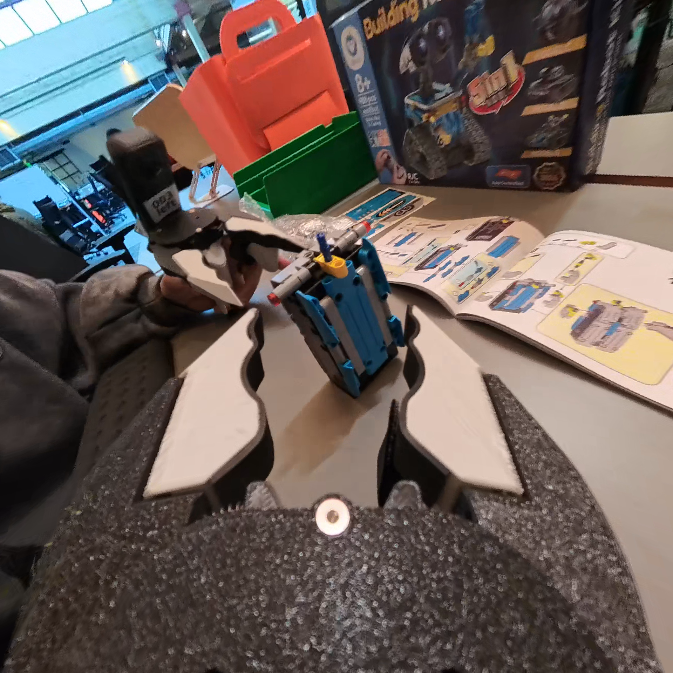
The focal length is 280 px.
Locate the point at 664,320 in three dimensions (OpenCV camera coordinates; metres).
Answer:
(0.205, -0.010, 0.177)

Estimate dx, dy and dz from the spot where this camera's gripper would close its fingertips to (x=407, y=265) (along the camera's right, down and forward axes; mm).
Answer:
(78, -63, 157)

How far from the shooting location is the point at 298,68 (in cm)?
59.8

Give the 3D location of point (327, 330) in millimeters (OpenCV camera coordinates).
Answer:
(-5, -4, 169)

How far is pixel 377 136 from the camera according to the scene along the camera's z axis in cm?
46.2

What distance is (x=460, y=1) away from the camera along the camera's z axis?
10.54 inches

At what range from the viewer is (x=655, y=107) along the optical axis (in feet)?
4.679

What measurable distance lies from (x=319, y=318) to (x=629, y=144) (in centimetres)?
44.7

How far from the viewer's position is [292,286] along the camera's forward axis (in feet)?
0.535

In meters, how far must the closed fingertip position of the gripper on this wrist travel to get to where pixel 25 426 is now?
0.354

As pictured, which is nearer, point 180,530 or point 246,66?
point 180,530

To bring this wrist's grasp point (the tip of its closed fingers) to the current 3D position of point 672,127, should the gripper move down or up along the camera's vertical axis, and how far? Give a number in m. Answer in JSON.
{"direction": "up", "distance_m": 0.224}

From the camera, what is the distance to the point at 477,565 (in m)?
0.045

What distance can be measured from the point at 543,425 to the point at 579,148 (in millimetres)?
287

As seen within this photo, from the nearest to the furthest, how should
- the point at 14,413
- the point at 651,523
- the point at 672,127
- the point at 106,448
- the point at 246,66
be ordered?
the point at 651,523
the point at 106,448
the point at 14,413
the point at 672,127
the point at 246,66

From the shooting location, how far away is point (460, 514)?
62 millimetres

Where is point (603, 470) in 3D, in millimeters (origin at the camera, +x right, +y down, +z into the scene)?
(135, 68, 143)

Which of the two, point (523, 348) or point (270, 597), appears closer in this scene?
point (270, 597)

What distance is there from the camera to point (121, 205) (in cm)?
454.5

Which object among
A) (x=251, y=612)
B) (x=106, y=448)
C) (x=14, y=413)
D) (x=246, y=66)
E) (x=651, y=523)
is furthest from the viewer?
(x=246, y=66)

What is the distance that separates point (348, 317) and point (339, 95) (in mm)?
750

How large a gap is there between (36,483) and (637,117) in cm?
81.0

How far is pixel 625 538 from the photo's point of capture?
0.409 feet

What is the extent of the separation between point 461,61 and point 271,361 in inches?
14.85

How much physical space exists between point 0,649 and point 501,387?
33.9 centimetres

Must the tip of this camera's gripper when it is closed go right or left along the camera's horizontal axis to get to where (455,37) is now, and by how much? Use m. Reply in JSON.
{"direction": "right", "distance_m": 0.123}

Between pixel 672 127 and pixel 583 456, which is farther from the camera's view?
pixel 672 127
